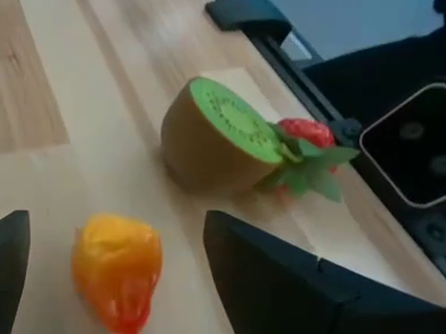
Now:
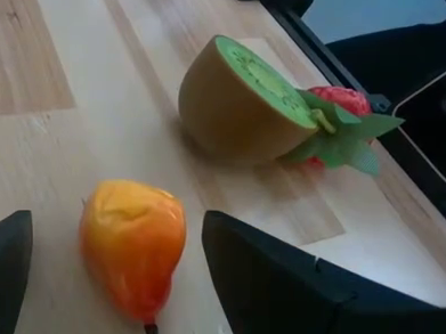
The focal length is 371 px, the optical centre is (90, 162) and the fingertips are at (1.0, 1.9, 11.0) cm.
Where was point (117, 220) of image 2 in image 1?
[102, 251]
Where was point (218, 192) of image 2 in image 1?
[197, 218]
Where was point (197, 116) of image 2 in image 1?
[175, 152]
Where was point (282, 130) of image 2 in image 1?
[248, 165]
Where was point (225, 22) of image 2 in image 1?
[208, 53]
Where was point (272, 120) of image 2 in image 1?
[237, 156]
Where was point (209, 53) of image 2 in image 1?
[184, 96]
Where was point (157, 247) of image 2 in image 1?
[138, 273]
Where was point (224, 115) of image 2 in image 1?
[198, 152]
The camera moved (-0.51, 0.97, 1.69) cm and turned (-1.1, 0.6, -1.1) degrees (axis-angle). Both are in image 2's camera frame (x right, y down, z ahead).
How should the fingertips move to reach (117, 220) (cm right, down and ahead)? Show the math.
In image 1: (102, 251)
Lens distortion: small
Corrected for the turn = (102, 251) rotated by (1.1, -0.6, 1.1) degrees = (96, 244)
Parallax in y = 244 - 220 = 24 px
Pixels from centre = 244 - 162 = 82 px
Depth = (focal length · move down - pixels from centre · move ahead) / parallax = (371 · 0.97 - 82 · 1.69) / 24 = (359.87 - 138.58) / 24 = 221.29 / 24 = 9.2 cm
Right of the camera = (x - centre x) · depth / focal length = (117 - 90) · 9.2 / 371 = 0.7 cm
Down from the camera = (y - centre y) · depth / focal length = (220 - 162) · 9.2 / 371 = 1.4 cm
Offset = (right, down, depth) - fingertips = (0.7, 1.4, 9.2) - (1.0, 1.9, 11.0) = (-0.3, -0.5, -1.8) cm
Would closing now pinch that exact spot? maybe
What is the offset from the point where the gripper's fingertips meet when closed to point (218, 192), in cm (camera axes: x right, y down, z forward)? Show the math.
In image 1: (197, 218)
Lens distortion: small
Corrected for the turn = (197, 218) rotated by (1.1, -0.6, 1.1) degrees = (191, 213)
Parallax in x = 191 - 218 = -27 px
Pixels from centre = 191 - 90 = 101 px
Depth = (focal length · move right - pixels from centre · move ahead) / parallax = (371 · (-0.51) - 101 · 1.69) / (-27) = (-189.21 - 170.69) / (-27) = -359.9 / (-27) = 13.3 cm
Right of the camera = (x - centre x) · depth / focal length = (218 - 90) · 13.3 / 371 = 4.6 cm
Down from the camera = (y - centre y) · depth / focal length = (192 - 162) · 13.3 / 371 = 1.1 cm
Offset = (right, down, depth) - fingertips = (4.6, 1.1, 13.3) - (1.0, 1.9, 11.0) = (3.6, -0.8, 2.3) cm
Would closing now pinch that exact spot? no
